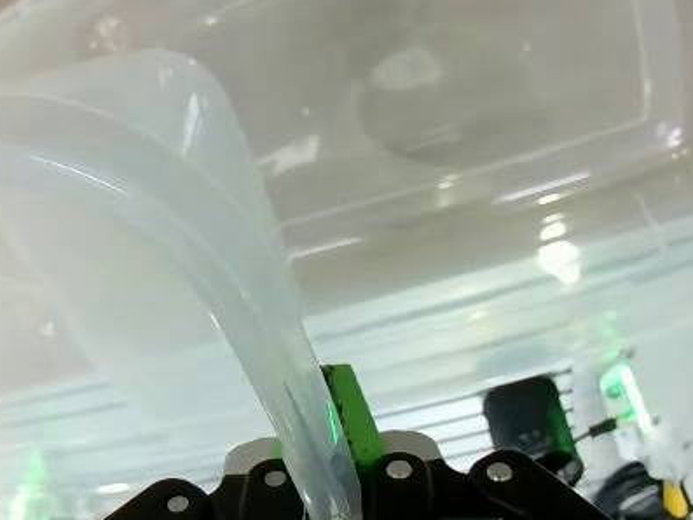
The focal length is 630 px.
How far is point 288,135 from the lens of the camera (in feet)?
0.988

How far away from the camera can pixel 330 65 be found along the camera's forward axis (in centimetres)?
28.2

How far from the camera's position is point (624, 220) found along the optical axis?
1.097ft

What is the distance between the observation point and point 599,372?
0.580 metres

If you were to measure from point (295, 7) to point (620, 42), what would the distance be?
15.7cm

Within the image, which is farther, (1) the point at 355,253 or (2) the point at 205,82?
(1) the point at 355,253

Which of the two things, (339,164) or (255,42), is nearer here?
(255,42)

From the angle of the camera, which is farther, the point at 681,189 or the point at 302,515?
the point at 681,189

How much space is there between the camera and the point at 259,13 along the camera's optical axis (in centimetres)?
26.7

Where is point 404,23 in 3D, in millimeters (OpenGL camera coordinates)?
(27, 107, -272)

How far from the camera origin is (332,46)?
0.277 meters

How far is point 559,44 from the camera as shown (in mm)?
279

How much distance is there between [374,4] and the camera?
0.875ft

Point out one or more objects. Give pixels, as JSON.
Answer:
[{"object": "basket wall", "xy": [255, 335]}]

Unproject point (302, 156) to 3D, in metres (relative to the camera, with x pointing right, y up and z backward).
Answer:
(-0.021, 0.051, -0.308)

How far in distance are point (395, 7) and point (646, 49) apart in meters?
0.129

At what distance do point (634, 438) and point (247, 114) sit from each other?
47.0cm

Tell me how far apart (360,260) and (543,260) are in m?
0.104
